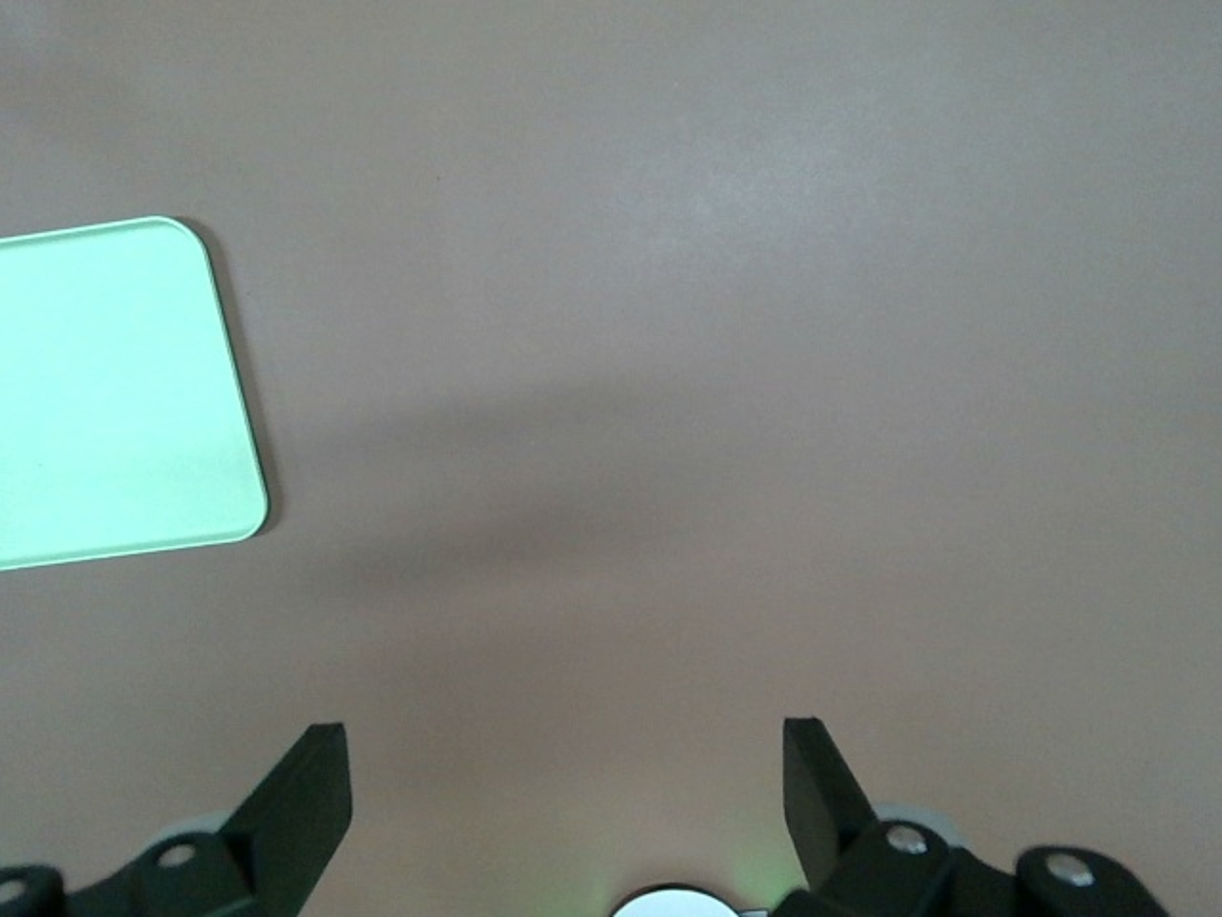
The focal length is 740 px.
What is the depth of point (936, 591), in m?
0.62
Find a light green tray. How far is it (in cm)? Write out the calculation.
Pixel: (128, 457)
Endpoints: (96, 226), (135, 550)
Apparent size = sqrt((135 - 96)^2 + (550 - 226)^2) = 326 px
Physical size ≈ 26.7 cm
Depth = focal length * physical size / apparent size = 740 * 26.7 / 326 = 60.6 cm
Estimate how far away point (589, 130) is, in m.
0.55
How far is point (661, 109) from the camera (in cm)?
54.6
